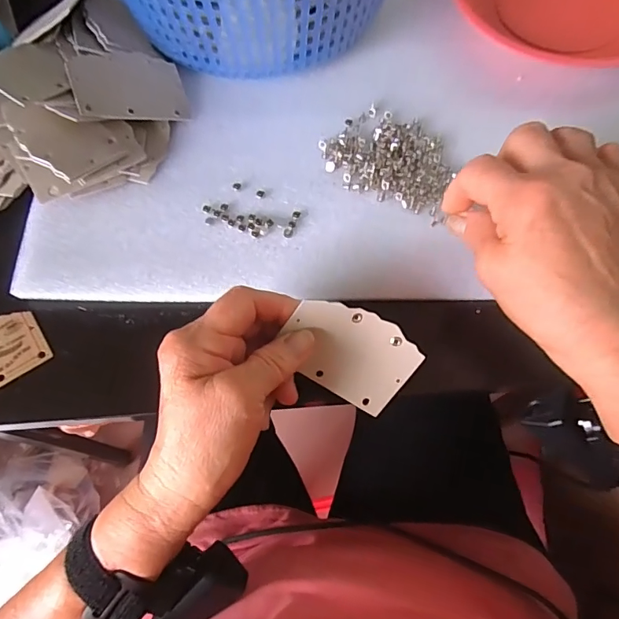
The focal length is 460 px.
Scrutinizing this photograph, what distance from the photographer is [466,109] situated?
1.249 ft

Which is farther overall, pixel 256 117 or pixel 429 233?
pixel 256 117

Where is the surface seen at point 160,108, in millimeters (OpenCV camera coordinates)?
(-116, -153, 370)

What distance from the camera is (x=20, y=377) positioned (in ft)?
0.995

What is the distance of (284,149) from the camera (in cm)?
36.8

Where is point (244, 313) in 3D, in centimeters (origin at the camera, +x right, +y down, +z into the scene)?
(-3.5, 0.3, 24.4)

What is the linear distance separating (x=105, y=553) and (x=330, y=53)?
0.380 metres

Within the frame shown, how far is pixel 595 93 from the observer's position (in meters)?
0.382

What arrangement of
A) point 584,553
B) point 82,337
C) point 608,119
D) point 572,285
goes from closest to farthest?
1. point 572,285
2. point 82,337
3. point 608,119
4. point 584,553

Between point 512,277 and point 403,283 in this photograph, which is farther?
point 403,283

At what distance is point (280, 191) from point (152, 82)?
0.136 metres

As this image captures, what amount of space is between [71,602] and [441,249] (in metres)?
0.312

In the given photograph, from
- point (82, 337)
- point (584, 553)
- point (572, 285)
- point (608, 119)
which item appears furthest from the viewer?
point (584, 553)

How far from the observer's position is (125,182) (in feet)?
1.167

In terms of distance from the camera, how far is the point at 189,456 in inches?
8.62

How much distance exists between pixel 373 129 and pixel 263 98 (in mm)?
94

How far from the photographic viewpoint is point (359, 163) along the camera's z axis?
0.356 m

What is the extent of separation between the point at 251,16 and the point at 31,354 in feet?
0.895

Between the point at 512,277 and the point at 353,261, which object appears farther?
the point at 353,261

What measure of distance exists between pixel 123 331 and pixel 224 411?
137 millimetres

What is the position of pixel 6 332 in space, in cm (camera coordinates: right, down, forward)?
(-21.5, 1.7, 31.6)

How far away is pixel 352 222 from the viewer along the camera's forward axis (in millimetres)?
339

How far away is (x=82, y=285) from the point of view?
316 mm
